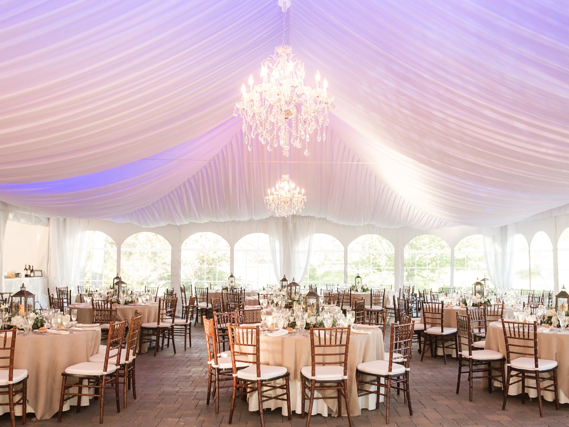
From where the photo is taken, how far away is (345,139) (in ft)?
34.2

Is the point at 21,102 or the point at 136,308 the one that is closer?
the point at 21,102

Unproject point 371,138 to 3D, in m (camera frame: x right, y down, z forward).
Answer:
(1.48, -1.28, 8.42)

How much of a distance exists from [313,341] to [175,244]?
11.9 meters

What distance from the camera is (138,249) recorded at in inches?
648

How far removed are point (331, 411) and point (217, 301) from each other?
4.48 meters

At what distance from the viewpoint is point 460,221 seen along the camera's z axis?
535 inches

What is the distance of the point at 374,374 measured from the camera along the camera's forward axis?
533 centimetres

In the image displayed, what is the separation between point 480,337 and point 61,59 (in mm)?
7182

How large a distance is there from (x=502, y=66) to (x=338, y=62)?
6.45 ft

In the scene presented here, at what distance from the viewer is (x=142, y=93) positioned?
4.94 m

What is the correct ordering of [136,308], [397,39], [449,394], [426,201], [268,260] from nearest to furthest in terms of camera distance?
[397,39]
[449,394]
[136,308]
[426,201]
[268,260]

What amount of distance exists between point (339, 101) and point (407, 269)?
1093 centimetres

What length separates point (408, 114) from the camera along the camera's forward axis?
569cm

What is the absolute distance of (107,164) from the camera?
731 centimetres

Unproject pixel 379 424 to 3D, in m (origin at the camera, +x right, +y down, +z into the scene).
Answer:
(0.97, 2.15, 5.08)

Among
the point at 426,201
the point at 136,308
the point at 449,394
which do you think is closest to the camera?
the point at 449,394

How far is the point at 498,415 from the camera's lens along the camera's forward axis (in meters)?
5.34

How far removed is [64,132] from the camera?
5218 mm

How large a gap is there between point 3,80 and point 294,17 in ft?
9.38

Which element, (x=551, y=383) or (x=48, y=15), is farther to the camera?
(x=551, y=383)

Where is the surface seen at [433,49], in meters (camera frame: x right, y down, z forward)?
(1.23, -1.35, 4.10)
